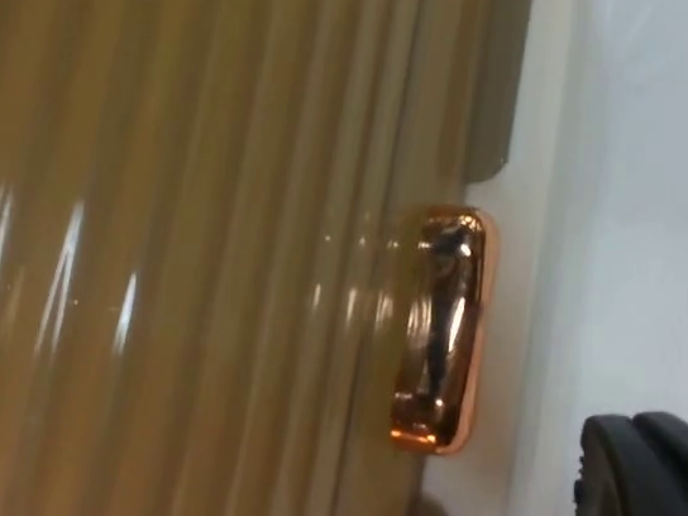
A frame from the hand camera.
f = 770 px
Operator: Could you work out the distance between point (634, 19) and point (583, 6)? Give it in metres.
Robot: They're about 0.019m apart.
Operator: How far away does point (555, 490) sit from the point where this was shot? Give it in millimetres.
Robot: Close to 251mm.
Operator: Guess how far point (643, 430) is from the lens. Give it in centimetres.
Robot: Roughly 11.0cm from the viewpoint.
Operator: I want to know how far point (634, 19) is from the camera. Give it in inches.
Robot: Around 10.8in.
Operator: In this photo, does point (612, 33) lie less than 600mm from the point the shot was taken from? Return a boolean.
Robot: true
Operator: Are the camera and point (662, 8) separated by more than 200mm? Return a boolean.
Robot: true
